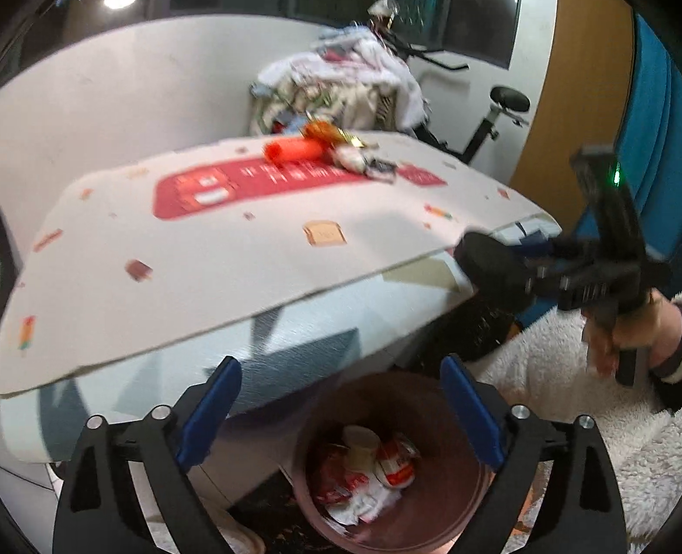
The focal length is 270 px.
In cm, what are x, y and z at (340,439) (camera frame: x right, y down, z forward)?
(0.0, 28.7, 41.1)

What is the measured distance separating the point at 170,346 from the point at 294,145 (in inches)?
14.78

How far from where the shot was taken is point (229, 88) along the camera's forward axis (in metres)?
0.938

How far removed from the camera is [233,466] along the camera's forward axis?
1.543 ft

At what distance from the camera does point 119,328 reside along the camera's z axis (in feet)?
0.531

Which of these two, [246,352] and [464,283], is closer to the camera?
[246,352]

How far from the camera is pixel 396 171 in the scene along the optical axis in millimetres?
477

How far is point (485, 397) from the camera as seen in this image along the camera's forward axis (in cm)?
7.7

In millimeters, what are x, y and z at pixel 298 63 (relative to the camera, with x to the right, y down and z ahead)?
(-189, -971, 919)

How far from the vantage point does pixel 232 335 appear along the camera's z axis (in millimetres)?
183

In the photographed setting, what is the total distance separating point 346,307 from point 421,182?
1.086ft

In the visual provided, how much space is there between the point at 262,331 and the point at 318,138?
1.248ft

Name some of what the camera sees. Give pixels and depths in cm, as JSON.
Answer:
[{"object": "bin", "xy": [393, 463], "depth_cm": 40.0}, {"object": "table", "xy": [237, 263], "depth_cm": 23.7}]

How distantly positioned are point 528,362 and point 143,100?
143.1cm

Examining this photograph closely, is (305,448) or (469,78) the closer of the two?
(305,448)

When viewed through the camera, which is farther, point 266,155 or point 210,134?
point 210,134

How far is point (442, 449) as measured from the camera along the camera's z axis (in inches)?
14.13

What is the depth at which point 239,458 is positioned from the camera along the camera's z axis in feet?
1.594
